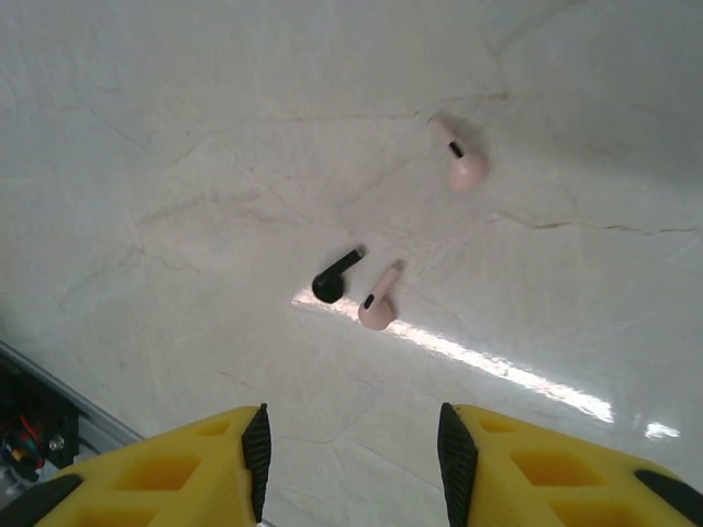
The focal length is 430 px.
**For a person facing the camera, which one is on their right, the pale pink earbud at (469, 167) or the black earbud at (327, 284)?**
The black earbud.

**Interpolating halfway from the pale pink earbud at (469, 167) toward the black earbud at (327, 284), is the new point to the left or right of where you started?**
Left.

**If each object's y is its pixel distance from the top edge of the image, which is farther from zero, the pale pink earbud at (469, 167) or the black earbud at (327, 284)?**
The black earbud.

